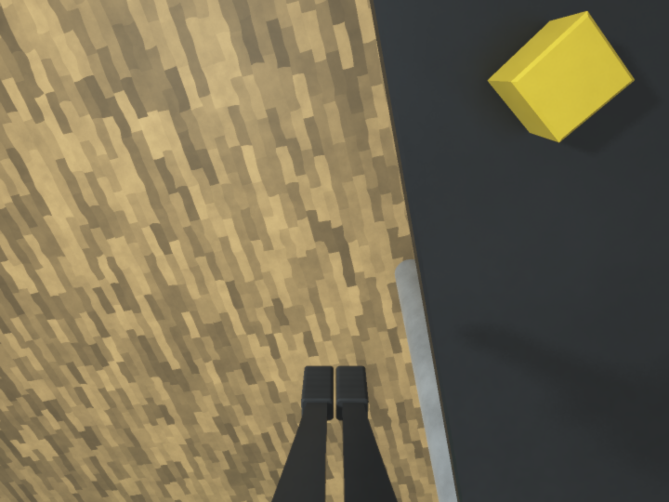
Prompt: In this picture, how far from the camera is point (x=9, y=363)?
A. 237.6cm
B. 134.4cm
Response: B.

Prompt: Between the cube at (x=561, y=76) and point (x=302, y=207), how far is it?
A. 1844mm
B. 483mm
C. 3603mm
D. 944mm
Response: D.

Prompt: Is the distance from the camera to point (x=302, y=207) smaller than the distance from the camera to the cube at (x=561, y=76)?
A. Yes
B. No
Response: B.

